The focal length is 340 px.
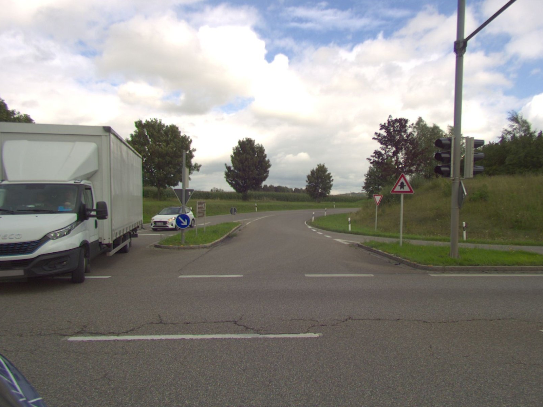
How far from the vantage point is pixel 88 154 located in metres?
8.53

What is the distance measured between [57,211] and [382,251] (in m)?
9.99

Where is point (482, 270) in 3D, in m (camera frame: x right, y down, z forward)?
(5.29, 1.63, 8.41)

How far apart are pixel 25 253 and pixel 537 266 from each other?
1156 centimetres

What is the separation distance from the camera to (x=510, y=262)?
8.68 m

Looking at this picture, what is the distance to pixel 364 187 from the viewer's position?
77010 millimetres

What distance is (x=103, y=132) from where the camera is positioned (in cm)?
889

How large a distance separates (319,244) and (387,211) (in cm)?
1665

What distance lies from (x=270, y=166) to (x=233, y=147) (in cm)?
738

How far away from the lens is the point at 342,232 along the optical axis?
80.6 feet

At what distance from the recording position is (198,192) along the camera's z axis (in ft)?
225

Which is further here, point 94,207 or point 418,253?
point 418,253

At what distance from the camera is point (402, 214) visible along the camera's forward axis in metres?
27.3

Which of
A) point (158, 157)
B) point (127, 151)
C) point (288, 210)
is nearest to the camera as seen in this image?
point (127, 151)

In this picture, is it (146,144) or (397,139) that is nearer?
(397,139)

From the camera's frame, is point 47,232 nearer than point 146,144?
Yes

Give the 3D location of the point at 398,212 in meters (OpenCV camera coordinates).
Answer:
(10.63, 0.72, 28.21)

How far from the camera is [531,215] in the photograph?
20853mm

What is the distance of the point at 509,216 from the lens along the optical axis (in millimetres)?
21331

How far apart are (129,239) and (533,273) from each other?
11.8 m

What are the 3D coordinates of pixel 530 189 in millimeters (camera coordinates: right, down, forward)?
(18265, -962, 23584)

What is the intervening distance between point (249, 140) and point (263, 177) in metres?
6.59

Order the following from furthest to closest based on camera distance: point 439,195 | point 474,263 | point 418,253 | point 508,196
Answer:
1. point 439,195
2. point 508,196
3. point 418,253
4. point 474,263
